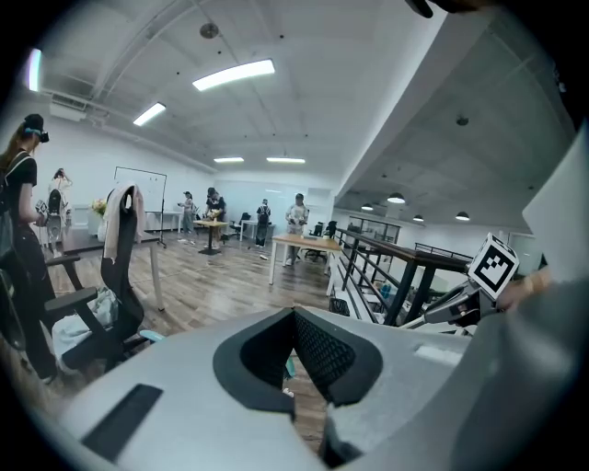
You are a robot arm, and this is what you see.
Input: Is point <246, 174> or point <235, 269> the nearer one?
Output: Point <235, 269>.
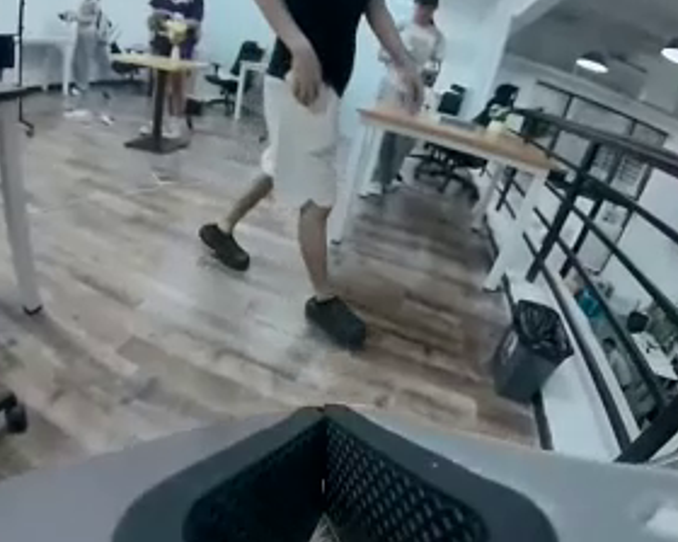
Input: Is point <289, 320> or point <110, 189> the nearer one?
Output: Point <289, 320>.
